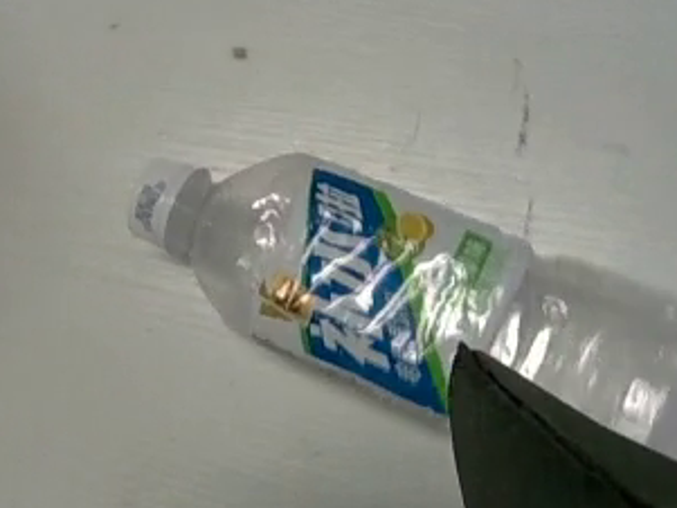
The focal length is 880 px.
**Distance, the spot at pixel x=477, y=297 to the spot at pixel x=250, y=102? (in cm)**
Roughly 13.2 cm.

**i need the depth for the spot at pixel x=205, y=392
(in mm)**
The camera is 331 mm from the spot at pixel x=205, y=392.

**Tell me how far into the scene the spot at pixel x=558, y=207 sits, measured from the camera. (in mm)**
Estimated at 322 mm.

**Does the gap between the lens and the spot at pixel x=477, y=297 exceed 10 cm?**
Yes

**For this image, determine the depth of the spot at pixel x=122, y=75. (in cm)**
Close to 35.2 cm.

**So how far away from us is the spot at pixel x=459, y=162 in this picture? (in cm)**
Approximately 32.9 cm.

